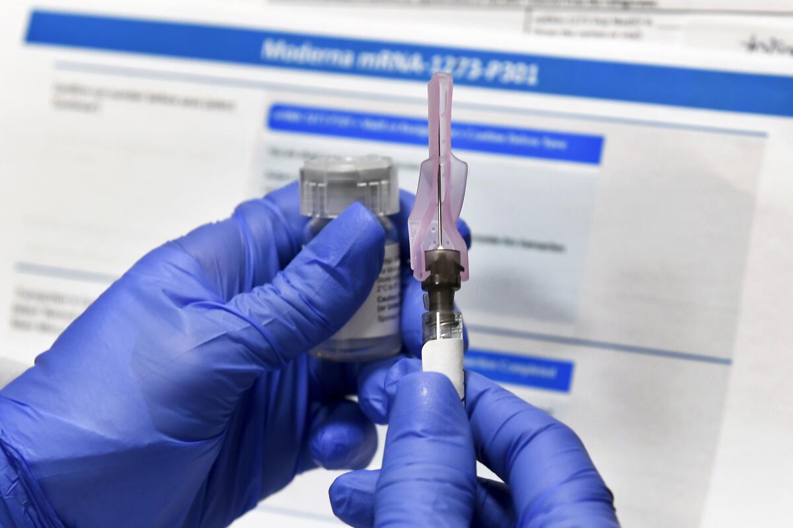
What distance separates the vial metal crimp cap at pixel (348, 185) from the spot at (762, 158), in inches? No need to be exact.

They're about 5in apart.

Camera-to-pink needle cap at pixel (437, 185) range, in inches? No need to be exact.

It's 8in away.

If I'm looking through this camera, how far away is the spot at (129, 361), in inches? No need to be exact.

It's 9in away.

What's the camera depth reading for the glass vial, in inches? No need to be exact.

It's 9in away.

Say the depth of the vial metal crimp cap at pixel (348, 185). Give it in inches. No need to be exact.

Maybe 9in.

